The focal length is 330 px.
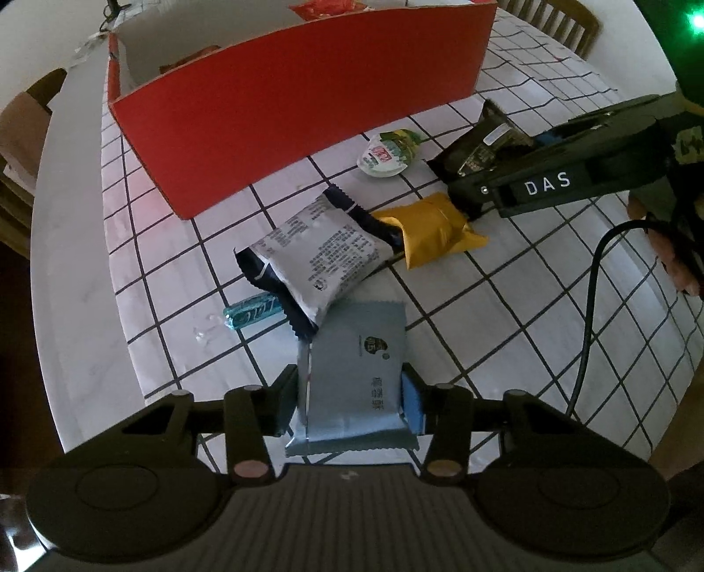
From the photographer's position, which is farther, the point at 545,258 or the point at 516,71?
the point at 516,71

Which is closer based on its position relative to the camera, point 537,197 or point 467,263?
point 537,197

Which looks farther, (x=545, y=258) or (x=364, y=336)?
(x=545, y=258)

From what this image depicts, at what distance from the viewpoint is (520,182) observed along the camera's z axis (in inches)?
4.95

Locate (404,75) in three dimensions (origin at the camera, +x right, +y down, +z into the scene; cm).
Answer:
(4.0, -15.5, 19.5)

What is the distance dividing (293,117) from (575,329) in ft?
0.73

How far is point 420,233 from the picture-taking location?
172 mm

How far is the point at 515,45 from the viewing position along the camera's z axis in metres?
0.32

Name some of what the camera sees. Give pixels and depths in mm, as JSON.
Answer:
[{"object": "small teal sweet", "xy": [251, 310], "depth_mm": 165}, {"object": "checked tablecloth", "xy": [506, 317], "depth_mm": 179}, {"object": "yellow packet", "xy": [434, 229], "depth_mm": 174}, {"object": "grey-blue packet", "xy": [359, 374], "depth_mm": 146}]

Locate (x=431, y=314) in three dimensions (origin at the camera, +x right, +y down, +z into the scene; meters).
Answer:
(0.046, 0.012, 0.180)

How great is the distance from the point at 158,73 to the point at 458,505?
0.40 m

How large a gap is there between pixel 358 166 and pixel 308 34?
0.10 m

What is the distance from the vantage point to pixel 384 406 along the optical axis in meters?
0.14

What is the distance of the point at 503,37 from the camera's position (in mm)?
327

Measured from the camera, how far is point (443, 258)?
0.19m

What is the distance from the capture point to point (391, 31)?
151mm

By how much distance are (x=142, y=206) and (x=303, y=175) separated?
0.13 meters

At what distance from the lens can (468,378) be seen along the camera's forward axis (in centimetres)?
16.7
